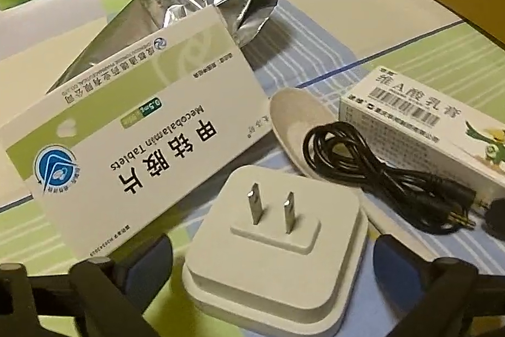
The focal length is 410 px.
Prompt: Please compare the white plug adapter at <276, 258> and the white-green tablet box at <139, 143> and say which is nearer to the camera.
Response: Should be the white plug adapter.

Prompt: How wide is the white-green tablet box at <139, 143>, for grasping purposes? (in centimeters)
Response: 6.9 centimetres wide.

Prompt: Please give distance of the white-green tablet box at <139, 143> from the white plug adapter at <276, 258>. (in centimeters)
Response: Close to 7.7 centimetres.

